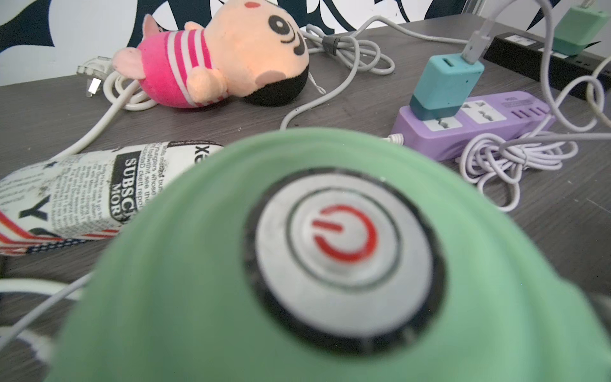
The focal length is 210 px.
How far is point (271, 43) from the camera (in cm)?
20.2
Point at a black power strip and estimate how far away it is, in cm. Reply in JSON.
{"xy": [514, 51], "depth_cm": 33.9}
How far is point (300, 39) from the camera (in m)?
0.219
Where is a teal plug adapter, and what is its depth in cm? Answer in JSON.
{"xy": [448, 80], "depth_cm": 17.2}
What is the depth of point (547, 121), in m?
0.212
